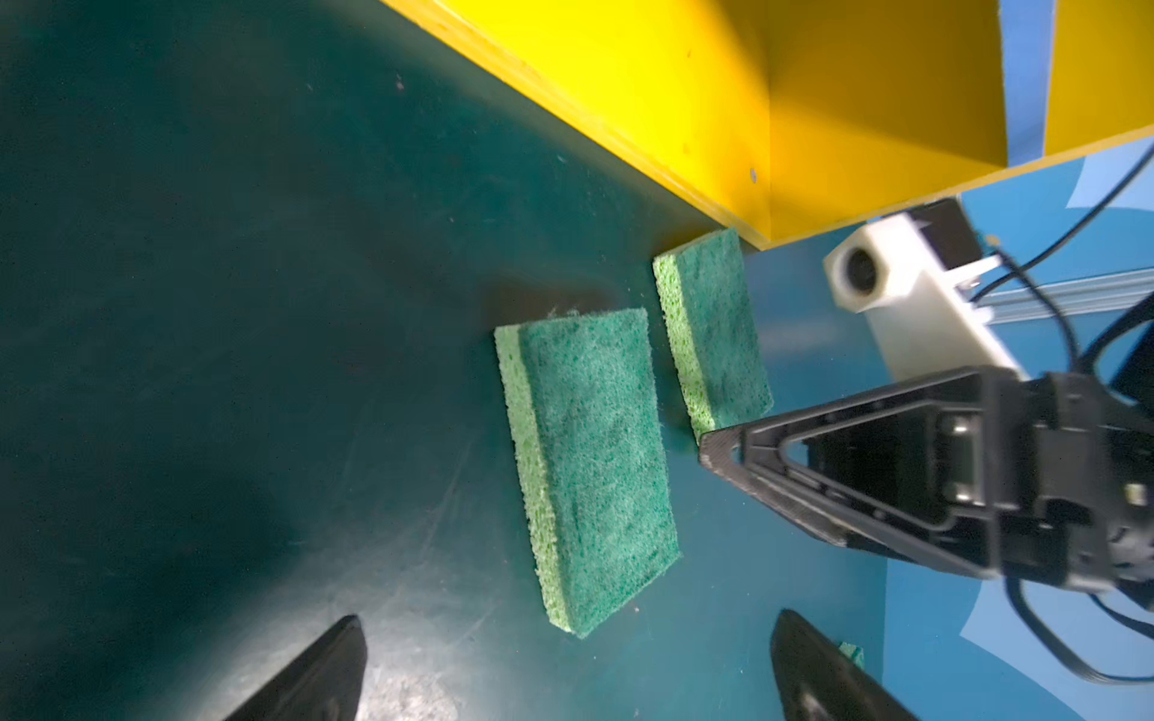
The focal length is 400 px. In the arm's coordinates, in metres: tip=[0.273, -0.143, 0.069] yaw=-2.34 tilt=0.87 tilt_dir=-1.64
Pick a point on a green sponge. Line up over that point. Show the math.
Green sponge: at (574, 364)
Spot straight below the gripper: (443, 565)
Gap right in the image ≈ 0.041 m
Gap up in the image ≈ 0.066 m
Image right, in the arm's axes = (cos(yaw), sin(yaw)) = (cos(-2.34), sin(-2.34)) = (-0.696, -0.718)
Image up, in the arm's axes = (-sin(yaw), cos(yaw)) = (0.718, -0.696)
Move = gap right × image right + gap up × image up = 0.041 × (-0.696, -0.718) + 0.066 × (0.718, -0.696) = (0.019, -0.075) m
Target = tip + move = (0.273, -0.143) + (0.019, -0.075) = (0.292, -0.218) m
Distance to move = √(0.019² + (-0.075)²) = 0.077 m
Lined up before moving (within 0.02 m)? 0.077 ≥ 0.02, so no
